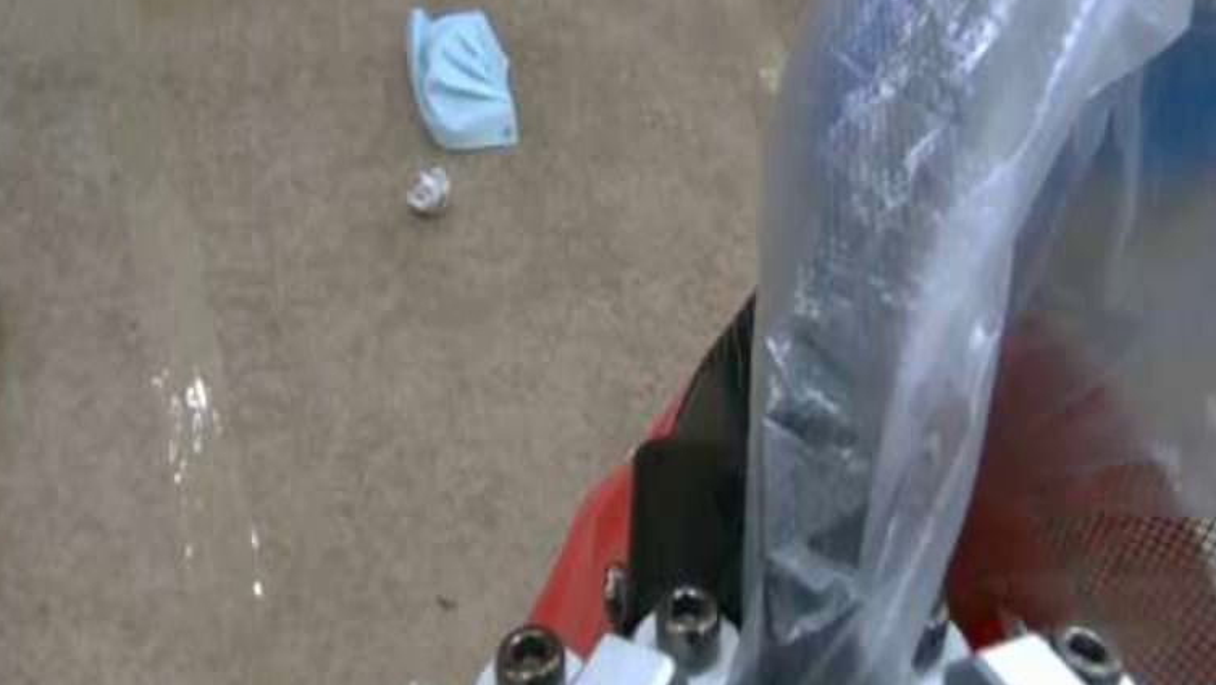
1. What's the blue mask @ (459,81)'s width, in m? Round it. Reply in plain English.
The true width of the blue mask @ (459,81) is 0.08 m.
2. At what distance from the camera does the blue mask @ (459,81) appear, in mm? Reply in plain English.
The blue mask @ (459,81) lies at roughly 644 mm from the camera.
